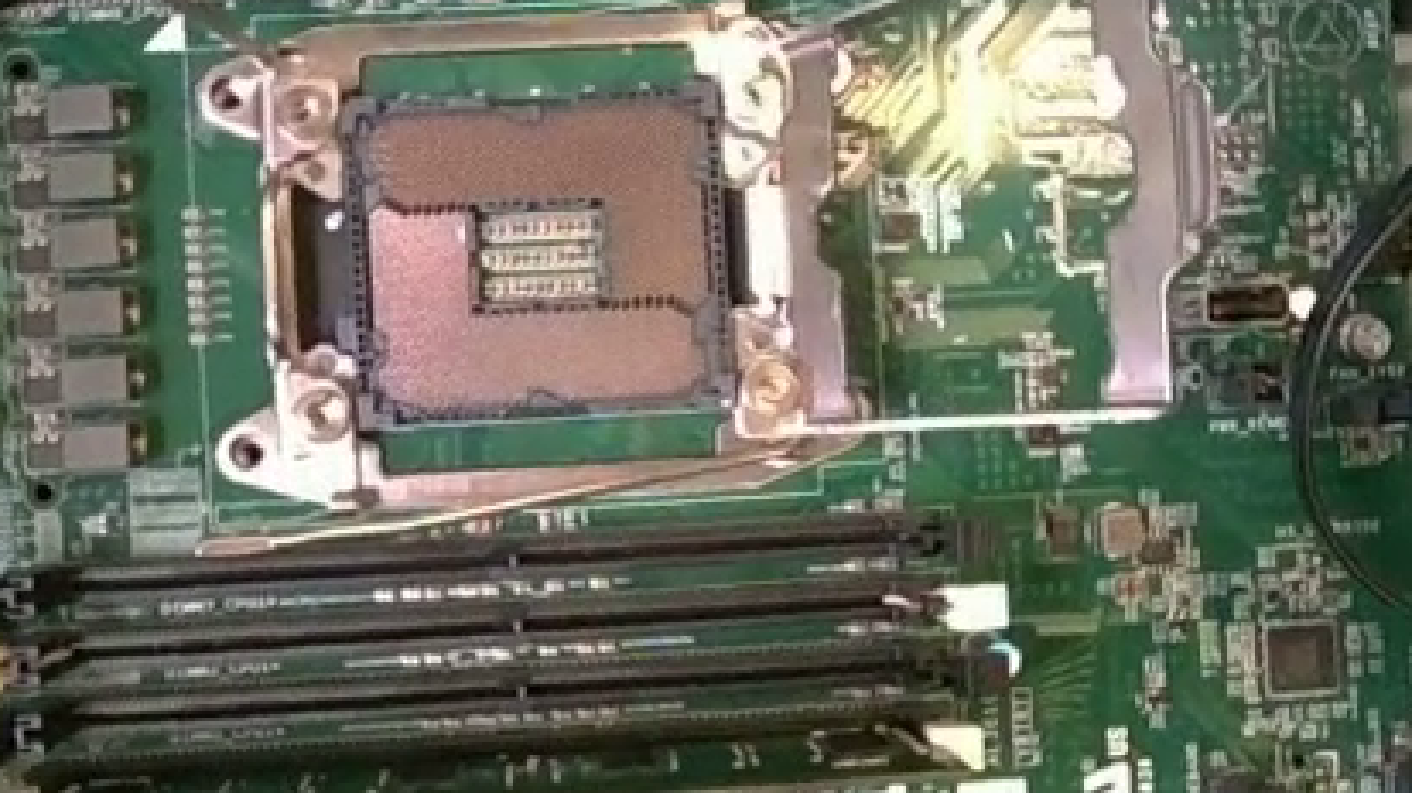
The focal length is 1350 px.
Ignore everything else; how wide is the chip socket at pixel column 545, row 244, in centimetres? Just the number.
5.9

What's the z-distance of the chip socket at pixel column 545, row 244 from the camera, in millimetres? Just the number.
214

